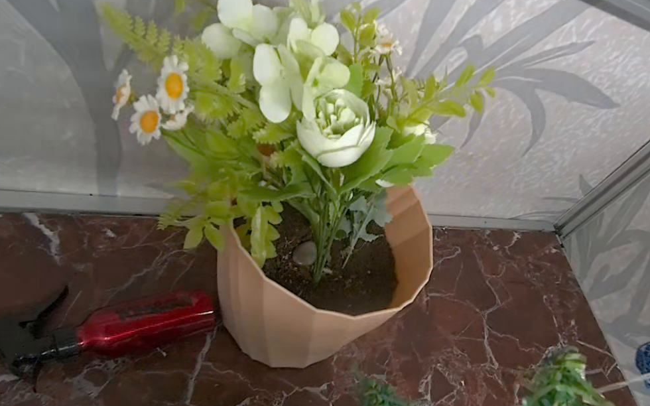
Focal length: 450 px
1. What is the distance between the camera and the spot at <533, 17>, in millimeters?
It's 507 millimeters away.
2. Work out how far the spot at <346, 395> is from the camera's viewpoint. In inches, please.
Looks like 19.6 inches.
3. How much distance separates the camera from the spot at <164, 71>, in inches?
9.3 inches or so.
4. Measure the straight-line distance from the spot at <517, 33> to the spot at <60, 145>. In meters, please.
roughly 0.507 meters
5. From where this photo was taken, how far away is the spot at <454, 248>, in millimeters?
Roughly 708 millimeters.
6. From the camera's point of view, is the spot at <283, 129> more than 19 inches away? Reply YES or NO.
NO.
